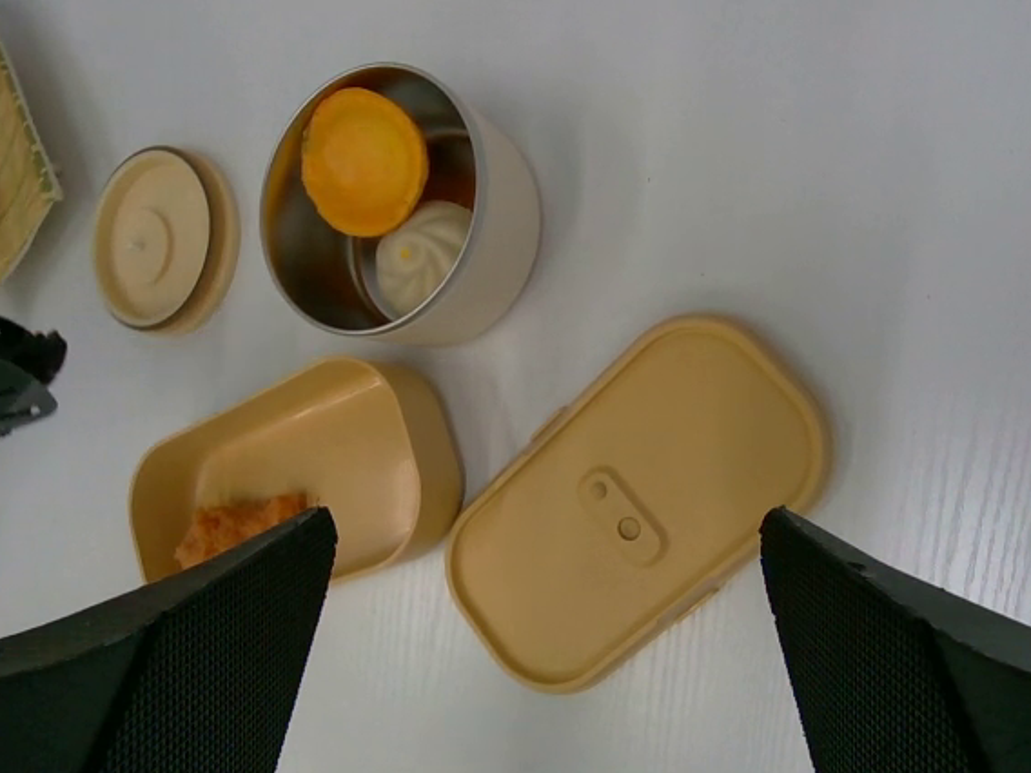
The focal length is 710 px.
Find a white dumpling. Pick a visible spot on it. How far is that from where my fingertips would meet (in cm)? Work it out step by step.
Where the fingertips would meet: pixel (543, 520), depth ≈ 14.9 cm
White dumpling: pixel (418, 254), depth ≈ 31.2 cm
Forward = object depth − fingertip depth = 31.2 − 14.9 = 16.3 cm
Right of the fingertips ≈ -5.9 cm
Down from the fingertips ≈ -9.4 cm
Distance = √(forward² + right² + down²) = √(16.3² + (-5.9)² + (-9.4)²) = 19.7 cm
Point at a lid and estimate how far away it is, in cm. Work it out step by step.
Position in the image: (636, 499)
Opposite edges: (485, 642), (783, 368)
Apparent size = √((783 − 485)² + (642 − 368)²) = 405 px
Actual size ≈ 18.4 cm
Depth = focal length × actual size ÷ apparent size = 710 × 18.4 ÷ 405 = 32.3 cm
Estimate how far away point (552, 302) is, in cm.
33.0
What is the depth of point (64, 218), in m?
0.47
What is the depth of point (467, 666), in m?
0.35
